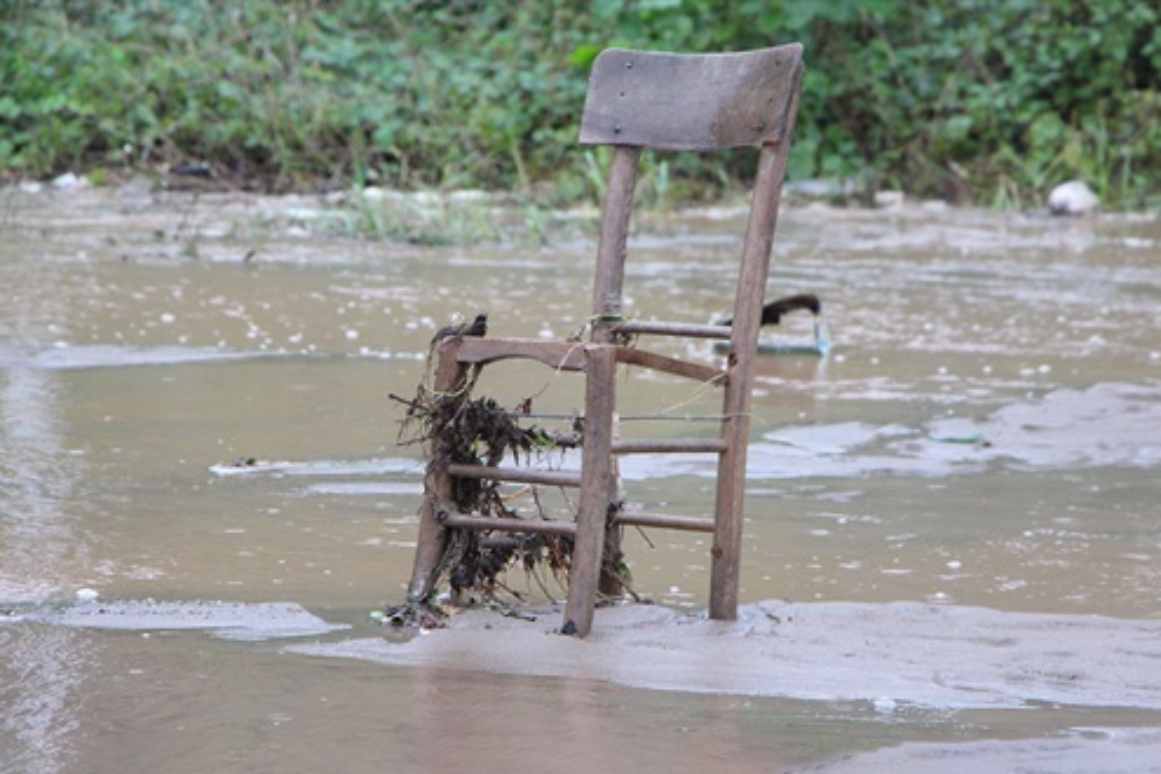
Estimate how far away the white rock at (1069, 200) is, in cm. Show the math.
Edges: (1047, 199), (1098, 198)
Actual span ≈ 36.1 cm
Apparent span = sqrt((1098 - 1047)^2 + (199 - 198)^2) = 51 px
Focal length ≈ 4170 px
Distance from the camera = focal length * actual span / apparent span = 4170 * 36.1 / 51 = 2951.7 cm
